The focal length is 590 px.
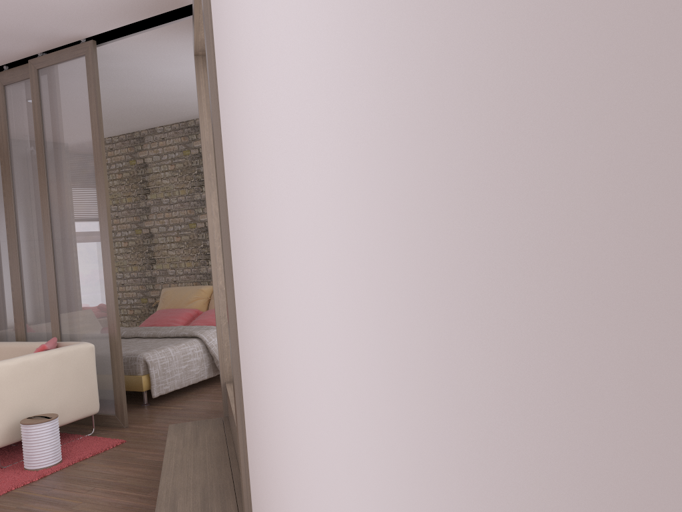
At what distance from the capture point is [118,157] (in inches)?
340

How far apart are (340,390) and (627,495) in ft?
1.40

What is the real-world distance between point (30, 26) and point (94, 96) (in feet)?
2.17

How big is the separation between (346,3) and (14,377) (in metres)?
4.47

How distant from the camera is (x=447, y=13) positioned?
0.30 meters

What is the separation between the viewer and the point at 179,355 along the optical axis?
5.88 metres

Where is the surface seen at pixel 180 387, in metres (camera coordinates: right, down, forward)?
(-1.59, 1.29, 5.82)

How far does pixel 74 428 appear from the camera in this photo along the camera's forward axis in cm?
503

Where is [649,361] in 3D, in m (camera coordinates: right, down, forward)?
(0.10, 0.03, 0.18)

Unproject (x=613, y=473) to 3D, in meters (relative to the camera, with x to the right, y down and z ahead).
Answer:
(0.09, 0.08, 0.21)

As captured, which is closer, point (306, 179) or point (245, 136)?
point (306, 179)

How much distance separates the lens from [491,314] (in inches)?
11.1

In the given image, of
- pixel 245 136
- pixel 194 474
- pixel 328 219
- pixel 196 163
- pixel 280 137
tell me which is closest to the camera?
pixel 328 219

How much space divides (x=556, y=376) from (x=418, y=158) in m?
0.17

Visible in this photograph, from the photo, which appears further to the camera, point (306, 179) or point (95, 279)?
point (95, 279)

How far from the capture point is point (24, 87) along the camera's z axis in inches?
210

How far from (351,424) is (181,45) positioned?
5.24 meters

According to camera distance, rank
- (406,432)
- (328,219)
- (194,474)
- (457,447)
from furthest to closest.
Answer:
(194,474)
(328,219)
(406,432)
(457,447)

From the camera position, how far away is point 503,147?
259 mm

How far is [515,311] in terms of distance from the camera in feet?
0.85

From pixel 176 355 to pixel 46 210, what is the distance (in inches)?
71.1

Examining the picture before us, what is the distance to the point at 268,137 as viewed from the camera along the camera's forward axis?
994 millimetres

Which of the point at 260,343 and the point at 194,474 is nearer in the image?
the point at 260,343
